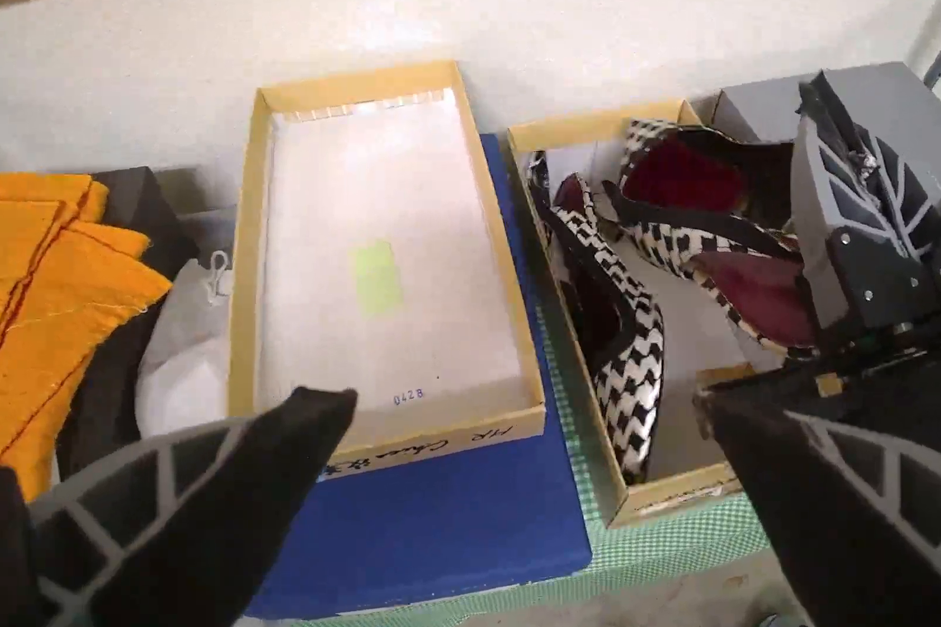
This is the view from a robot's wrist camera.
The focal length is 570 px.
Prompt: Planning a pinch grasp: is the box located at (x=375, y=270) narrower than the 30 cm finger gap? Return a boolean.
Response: true

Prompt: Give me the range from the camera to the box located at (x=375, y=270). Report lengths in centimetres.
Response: 34.9

